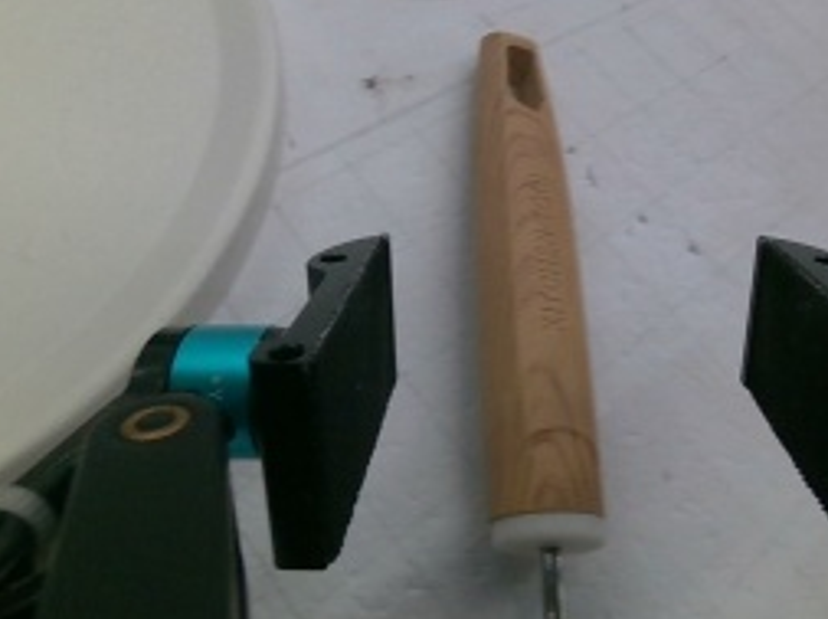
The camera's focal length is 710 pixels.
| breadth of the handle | 0.021 meters. |
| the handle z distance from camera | 0.141 meters. |
